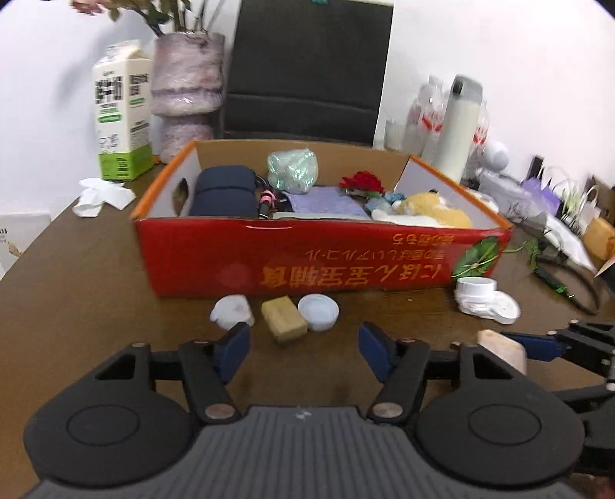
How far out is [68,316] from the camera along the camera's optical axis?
0.168m

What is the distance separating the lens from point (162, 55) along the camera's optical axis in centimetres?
33.0

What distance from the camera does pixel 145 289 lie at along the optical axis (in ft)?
0.683

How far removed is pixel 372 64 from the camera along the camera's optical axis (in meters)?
0.374

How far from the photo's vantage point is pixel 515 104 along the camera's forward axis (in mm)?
503

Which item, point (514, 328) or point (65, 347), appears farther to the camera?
point (514, 328)

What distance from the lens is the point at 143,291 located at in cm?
20.7

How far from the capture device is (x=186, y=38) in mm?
315

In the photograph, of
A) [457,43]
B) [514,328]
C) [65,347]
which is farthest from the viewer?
[457,43]

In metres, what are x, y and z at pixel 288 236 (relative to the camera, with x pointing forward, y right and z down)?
(0.185, -0.011, -0.013)

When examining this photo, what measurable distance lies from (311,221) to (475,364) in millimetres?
131

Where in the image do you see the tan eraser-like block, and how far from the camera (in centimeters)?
(283, 318), 19.1 centimeters

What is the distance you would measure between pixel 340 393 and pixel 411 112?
57.3 cm

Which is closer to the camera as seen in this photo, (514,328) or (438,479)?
(438,479)

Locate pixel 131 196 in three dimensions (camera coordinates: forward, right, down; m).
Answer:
(0.328, -0.232, -0.082)

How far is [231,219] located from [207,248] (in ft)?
0.086

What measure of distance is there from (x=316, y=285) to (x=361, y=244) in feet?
0.157

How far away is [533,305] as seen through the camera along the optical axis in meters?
0.247

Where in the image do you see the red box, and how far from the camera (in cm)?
[327, 257], 20.2 cm
